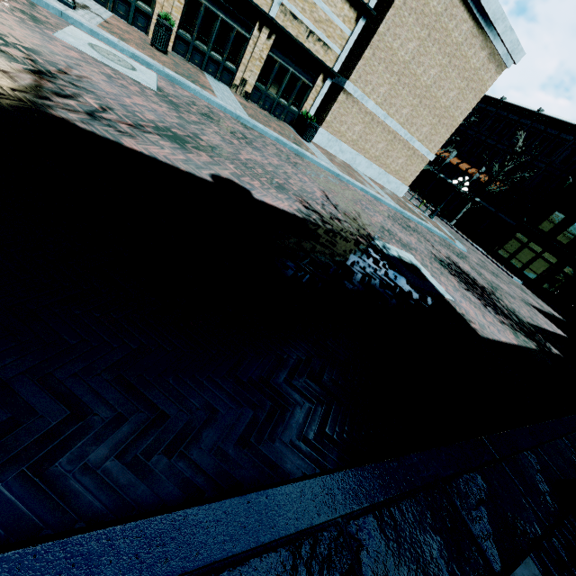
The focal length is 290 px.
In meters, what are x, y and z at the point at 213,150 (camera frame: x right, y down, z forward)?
(-1.60, -2.96, 6.21)

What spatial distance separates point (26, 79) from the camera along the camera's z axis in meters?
4.02

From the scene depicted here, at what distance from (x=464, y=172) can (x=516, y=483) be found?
4293 centimetres

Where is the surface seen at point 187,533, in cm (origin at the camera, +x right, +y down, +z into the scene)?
(-47, 114, 134)

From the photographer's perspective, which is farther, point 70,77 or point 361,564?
point 70,77

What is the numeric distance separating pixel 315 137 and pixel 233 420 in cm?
1857

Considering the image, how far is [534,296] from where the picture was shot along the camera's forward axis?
23.6 m

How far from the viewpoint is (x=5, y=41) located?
180 inches

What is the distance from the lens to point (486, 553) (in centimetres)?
218

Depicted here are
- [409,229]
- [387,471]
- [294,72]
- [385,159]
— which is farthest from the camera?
[385,159]

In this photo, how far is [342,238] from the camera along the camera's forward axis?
6.63 m

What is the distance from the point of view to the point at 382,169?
2052 cm

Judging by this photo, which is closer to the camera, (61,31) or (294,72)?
(61,31)

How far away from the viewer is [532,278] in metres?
26.0

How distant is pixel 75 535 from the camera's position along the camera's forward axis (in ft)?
3.77

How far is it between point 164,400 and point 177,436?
0.81ft

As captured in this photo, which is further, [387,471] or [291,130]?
[291,130]

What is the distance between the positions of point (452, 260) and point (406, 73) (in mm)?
11571

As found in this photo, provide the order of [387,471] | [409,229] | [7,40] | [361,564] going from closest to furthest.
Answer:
[361,564] < [387,471] < [7,40] < [409,229]

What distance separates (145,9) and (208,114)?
8152 mm

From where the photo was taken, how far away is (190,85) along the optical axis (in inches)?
364

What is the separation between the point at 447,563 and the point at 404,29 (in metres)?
20.8

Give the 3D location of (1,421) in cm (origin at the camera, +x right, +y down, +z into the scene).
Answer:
(-138, 65, 139)
